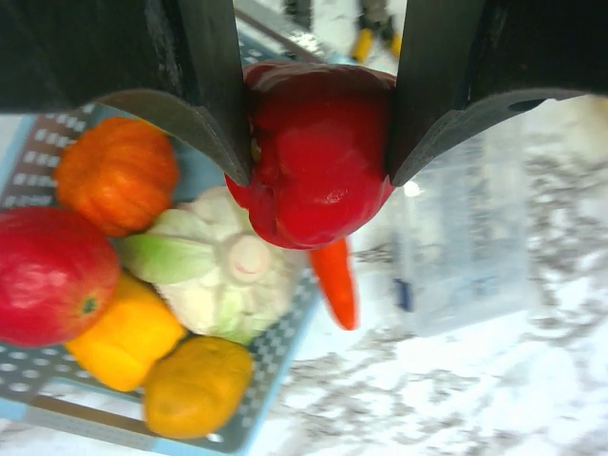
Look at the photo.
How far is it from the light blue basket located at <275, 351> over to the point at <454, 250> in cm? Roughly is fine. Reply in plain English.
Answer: The straight-line distance between the light blue basket located at <275, 351> and the point at <454, 250> is 22 centimetres.
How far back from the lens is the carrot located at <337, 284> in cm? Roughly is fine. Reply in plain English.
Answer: From the viewpoint of this photo, the carrot located at <337, 284> is 23 centimetres away.
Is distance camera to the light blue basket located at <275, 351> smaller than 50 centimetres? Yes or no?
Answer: Yes
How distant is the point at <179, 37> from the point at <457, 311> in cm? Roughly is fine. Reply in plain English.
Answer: The distance separating the point at <457, 311> and the point at <179, 37> is roughly 35 centimetres.
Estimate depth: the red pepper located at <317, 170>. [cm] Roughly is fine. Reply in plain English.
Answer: The camera's distance to the red pepper located at <317, 170> comes out to 12 centimetres.
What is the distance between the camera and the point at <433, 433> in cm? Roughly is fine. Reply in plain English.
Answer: The distance between the lens and the point at <433, 433> is 41 centimetres.
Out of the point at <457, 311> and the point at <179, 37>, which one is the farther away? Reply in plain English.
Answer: Between the point at <457, 311> and the point at <179, 37>, the object deeper in the scene is the point at <457, 311>.
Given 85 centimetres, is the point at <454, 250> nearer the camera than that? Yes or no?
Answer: Yes
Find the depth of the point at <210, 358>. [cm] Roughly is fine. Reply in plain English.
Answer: The camera's distance to the point at <210, 358> comes out to 25 centimetres.
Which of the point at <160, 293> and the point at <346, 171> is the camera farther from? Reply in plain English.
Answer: Between the point at <160, 293> and the point at <346, 171>, the more distant from the lens is the point at <160, 293>.
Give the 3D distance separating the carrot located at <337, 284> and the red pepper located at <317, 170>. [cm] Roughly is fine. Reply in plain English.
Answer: Measured point to point, the carrot located at <337, 284> and the red pepper located at <317, 170> are 12 centimetres apart.
